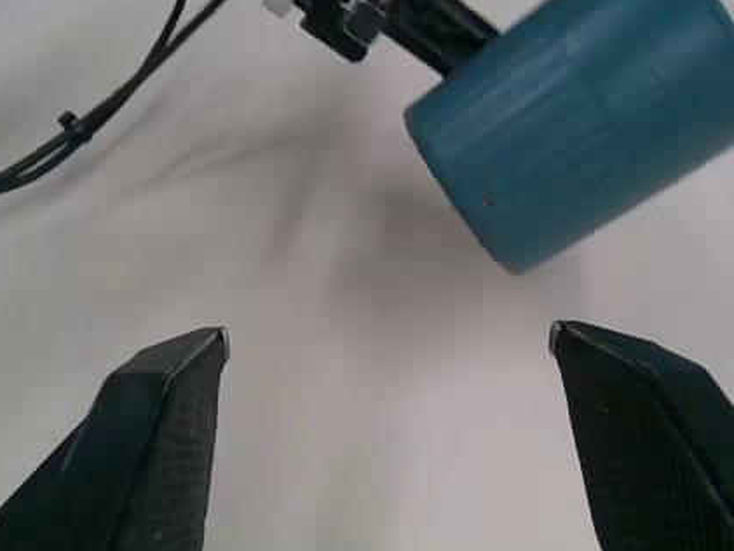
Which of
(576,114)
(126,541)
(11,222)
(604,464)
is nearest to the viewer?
(126,541)

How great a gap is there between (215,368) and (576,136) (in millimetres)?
147

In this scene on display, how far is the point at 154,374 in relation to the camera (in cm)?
7.6

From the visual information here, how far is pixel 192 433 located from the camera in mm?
81

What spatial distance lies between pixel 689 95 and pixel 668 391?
154mm

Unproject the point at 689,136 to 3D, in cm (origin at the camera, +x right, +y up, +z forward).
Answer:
(9.6, 4.1, 20.5)

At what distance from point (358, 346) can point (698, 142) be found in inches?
5.63

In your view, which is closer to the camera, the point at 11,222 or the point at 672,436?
the point at 672,436

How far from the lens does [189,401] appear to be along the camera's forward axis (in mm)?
79

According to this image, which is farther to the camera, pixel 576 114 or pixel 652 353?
pixel 576 114

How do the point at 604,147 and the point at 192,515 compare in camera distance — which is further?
the point at 604,147

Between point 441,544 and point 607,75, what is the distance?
0.154m

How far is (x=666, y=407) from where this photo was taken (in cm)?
7.0

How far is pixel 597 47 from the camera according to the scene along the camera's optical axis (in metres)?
0.199

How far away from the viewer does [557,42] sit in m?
0.203

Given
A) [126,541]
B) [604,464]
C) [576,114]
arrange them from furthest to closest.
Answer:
[576,114] → [604,464] → [126,541]

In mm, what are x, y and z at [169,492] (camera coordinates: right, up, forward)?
(-20, -22, 70)

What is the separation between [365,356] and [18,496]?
0.706ft

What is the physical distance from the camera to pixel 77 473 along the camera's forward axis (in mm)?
63

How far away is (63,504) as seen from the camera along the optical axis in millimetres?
60

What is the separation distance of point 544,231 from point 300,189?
148 millimetres

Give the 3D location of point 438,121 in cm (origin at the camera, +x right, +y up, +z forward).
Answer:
(2.2, 4.8, 21.3)

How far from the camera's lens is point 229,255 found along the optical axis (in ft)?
0.997
